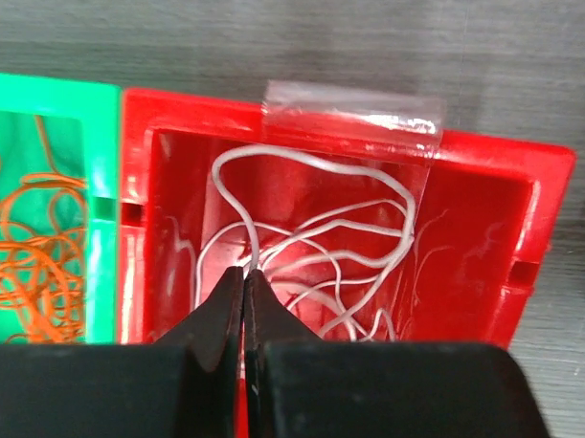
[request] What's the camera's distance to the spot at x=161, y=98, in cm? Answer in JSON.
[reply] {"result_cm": 10.6}
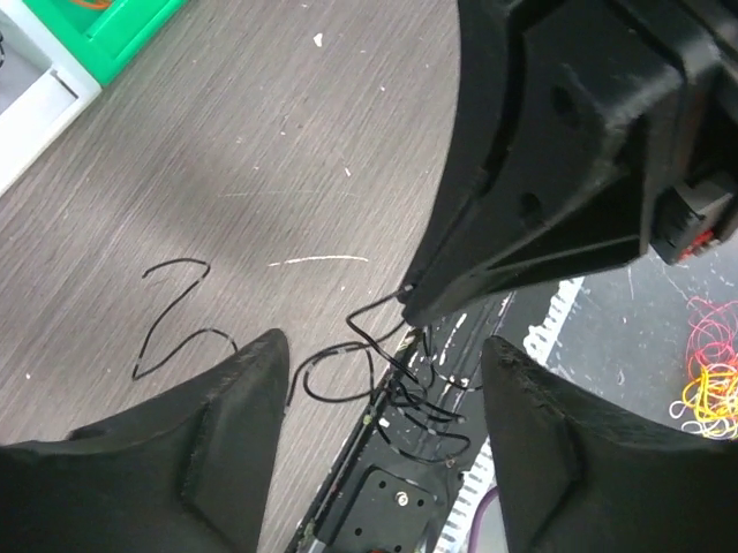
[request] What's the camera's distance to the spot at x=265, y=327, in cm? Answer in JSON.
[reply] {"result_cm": 37.9}
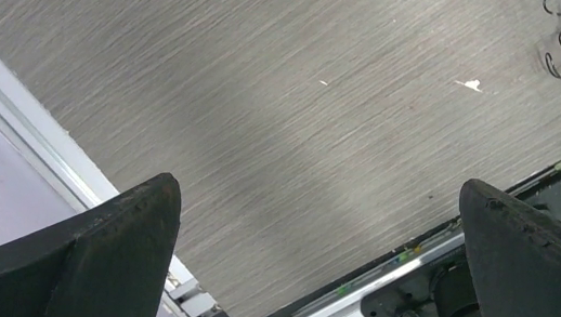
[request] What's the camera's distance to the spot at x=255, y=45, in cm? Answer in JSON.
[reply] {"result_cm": 38.1}
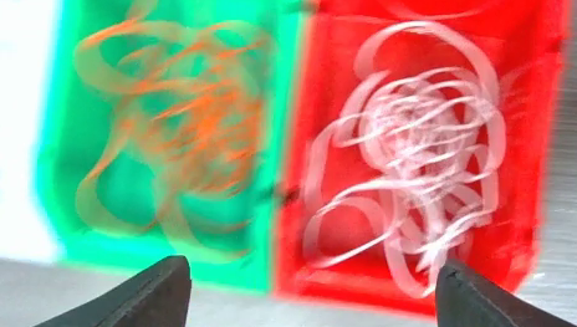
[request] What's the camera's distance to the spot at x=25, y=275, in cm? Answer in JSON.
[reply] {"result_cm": 34.5}
